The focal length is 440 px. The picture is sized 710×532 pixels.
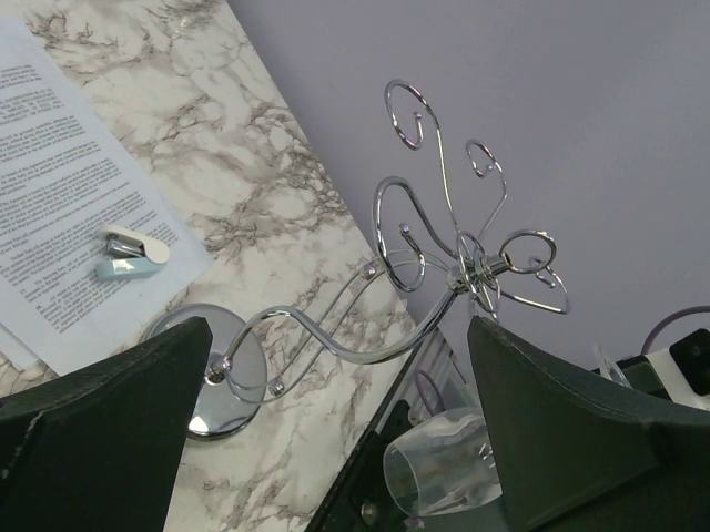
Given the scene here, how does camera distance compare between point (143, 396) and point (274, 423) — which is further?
point (274, 423)

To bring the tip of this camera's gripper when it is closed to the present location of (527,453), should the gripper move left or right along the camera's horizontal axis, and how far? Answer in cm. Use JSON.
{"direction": "right", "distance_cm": 4.6}

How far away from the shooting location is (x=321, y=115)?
0.78 m

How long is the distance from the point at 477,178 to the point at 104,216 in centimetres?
53.5

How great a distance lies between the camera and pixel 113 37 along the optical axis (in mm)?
522

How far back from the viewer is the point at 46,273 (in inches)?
14.70

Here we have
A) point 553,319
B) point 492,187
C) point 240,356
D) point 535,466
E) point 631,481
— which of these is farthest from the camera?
point 553,319

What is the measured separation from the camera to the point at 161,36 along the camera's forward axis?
582mm

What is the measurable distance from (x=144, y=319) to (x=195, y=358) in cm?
33.4

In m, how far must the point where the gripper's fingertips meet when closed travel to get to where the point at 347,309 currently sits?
0.53

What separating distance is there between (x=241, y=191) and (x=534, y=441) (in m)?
0.56

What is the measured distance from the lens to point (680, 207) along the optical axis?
0.60 m

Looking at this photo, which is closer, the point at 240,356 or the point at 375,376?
the point at 240,356

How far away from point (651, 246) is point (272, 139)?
1.967 ft

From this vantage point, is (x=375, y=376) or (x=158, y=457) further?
(x=375, y=376)

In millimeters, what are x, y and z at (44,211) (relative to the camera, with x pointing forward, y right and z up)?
(391, -286, 55)

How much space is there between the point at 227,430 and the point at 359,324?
0.993 ft

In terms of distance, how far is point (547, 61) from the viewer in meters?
0.59

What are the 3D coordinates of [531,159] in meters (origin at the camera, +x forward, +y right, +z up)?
(0.657, 0.263, 0.171)

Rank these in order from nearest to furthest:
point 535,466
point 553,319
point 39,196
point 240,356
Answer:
1. point 535,466
2. point 39,196
3. point 240,356
4. point 553,319

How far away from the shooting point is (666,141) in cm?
57.3

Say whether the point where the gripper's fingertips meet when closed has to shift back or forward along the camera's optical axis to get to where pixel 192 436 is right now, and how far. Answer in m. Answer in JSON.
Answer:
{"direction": "forward", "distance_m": 0.264}

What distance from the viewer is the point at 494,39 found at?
0.61 meters

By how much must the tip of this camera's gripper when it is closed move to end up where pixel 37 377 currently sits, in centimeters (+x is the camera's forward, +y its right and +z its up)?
(19.8, -25.3, -6.7)

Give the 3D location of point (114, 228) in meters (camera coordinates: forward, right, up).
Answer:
(0.416, -0.235, 0.041)

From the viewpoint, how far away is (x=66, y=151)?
1.396 feet

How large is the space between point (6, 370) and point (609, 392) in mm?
411
